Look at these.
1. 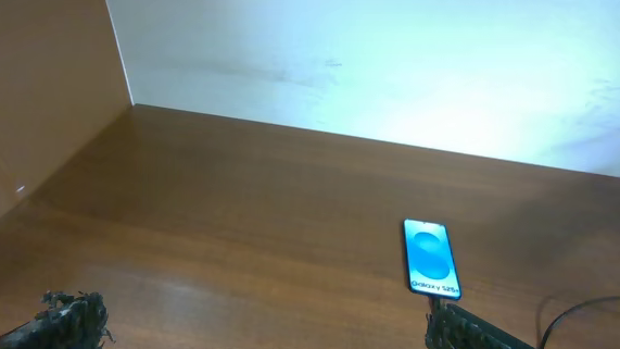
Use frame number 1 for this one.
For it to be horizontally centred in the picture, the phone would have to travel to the left.
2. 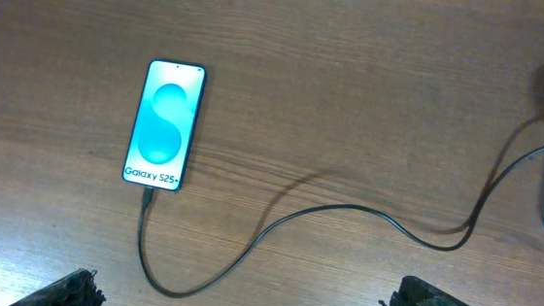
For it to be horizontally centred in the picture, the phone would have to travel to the right.
